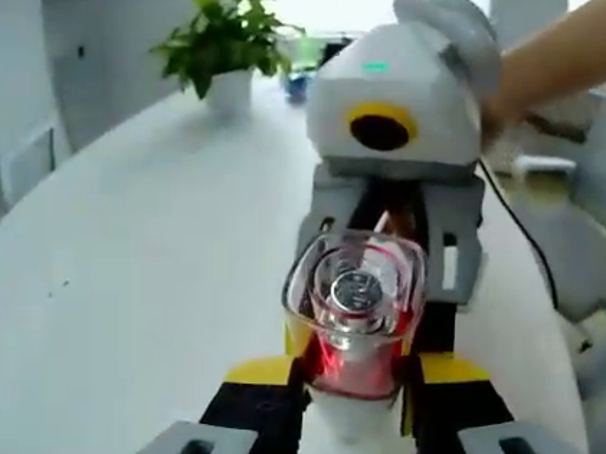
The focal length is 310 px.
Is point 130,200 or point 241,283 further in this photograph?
point 130,200

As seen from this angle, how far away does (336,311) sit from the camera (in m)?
0.08

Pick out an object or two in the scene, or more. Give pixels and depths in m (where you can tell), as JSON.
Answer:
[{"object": "clear bottle", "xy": [353, 311]}, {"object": "white table", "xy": [115, 303], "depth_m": 0.300}, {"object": "potted plant", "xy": [223, 45], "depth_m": 0.617}]

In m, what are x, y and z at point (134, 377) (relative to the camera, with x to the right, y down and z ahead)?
(-0.162, 0.137, 0.227)

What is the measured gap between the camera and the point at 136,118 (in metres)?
1.01

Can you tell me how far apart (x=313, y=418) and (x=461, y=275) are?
0.15 meters

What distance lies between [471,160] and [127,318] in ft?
1.11

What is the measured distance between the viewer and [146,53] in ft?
6.59

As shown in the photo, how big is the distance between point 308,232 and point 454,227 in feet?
0.24

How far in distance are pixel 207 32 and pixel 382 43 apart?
2.426ft

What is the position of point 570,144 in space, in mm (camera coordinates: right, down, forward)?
(1540, -497, 1219)

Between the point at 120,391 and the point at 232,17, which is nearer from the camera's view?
the point at 120,391

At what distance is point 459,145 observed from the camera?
0.10 meters

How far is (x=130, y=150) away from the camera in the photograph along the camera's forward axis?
70.7cm

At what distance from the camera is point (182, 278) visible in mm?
324

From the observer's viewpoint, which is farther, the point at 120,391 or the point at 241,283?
the point at 241,283

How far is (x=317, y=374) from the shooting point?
0.09m

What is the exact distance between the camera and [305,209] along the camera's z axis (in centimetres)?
40.4
